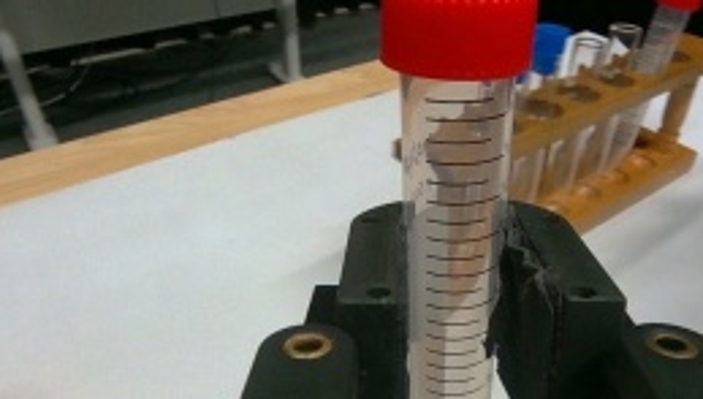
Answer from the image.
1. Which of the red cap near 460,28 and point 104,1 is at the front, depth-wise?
The red cap near 460,28, I think.
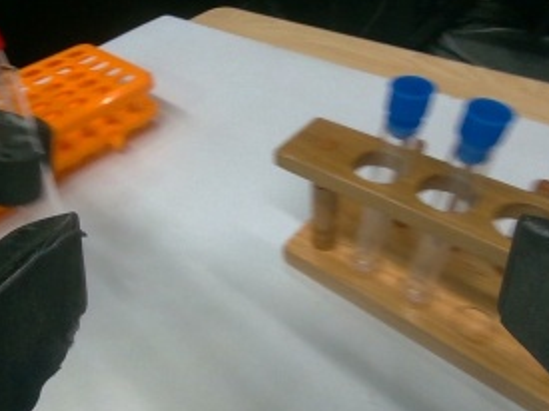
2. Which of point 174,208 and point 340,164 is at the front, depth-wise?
Point 340,164, I think.
